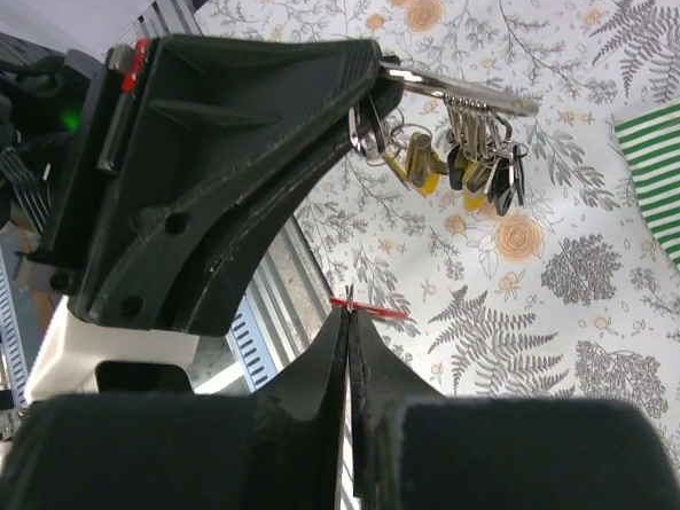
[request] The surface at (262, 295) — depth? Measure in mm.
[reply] about 500 mm
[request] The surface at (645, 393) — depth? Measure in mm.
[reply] about 338 mm
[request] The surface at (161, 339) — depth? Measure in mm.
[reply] about 186 mm
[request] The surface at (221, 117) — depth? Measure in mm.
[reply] about 150 mm
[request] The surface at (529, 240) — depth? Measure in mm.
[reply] about 392 mm
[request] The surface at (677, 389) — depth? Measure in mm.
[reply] about 330 mm
